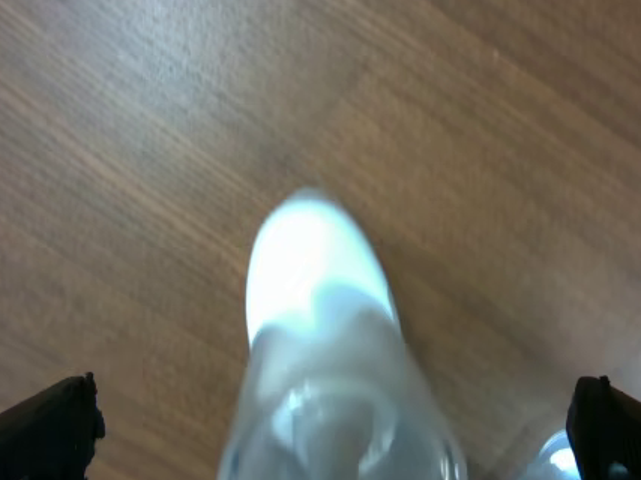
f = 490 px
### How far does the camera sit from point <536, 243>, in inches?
Looks like 7.8 inches.

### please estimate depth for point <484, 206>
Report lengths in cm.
It's about 19.7 centimeters away.

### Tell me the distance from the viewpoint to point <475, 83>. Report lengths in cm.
Depth: 19.1 centimeters.

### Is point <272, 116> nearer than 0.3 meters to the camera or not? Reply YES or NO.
YES

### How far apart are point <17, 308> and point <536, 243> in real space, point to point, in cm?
Around 21.2 centimeters, point to point.

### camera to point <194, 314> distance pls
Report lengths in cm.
I'd estimate 19.9 centimeters.

